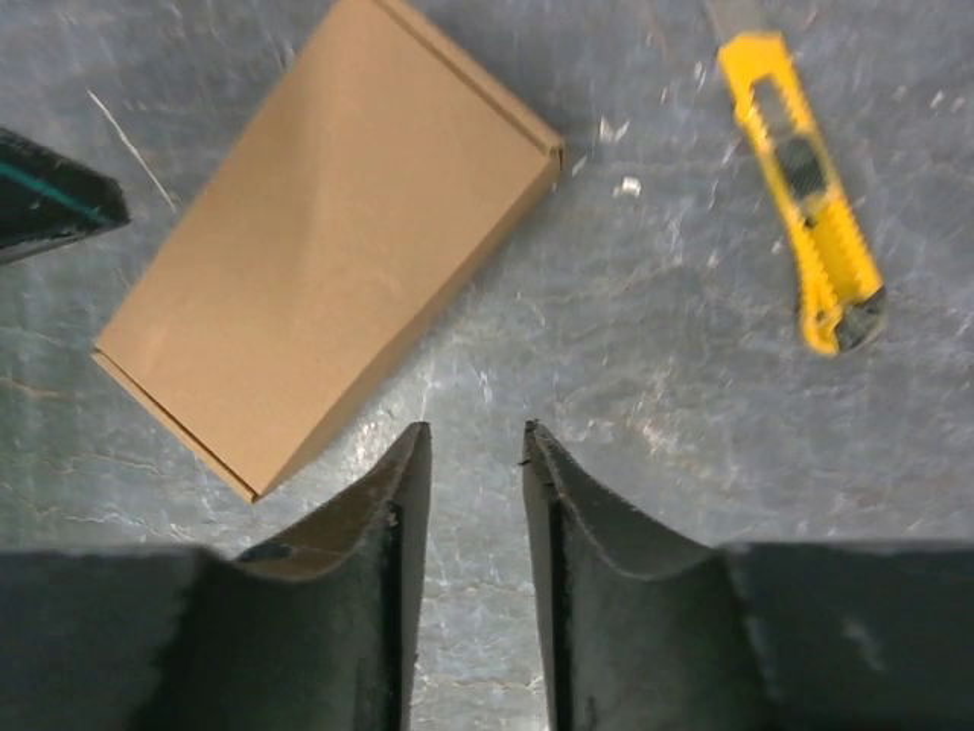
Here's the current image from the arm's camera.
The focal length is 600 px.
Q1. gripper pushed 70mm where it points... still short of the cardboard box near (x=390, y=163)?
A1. yep

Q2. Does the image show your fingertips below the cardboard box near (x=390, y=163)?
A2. yep

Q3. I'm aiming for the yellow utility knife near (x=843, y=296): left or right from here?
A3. right

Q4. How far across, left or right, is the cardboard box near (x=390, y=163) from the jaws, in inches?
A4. left by 1.2in

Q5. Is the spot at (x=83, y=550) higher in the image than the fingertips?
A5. nope

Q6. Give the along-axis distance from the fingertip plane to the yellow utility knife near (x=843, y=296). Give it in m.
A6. ~0.085m

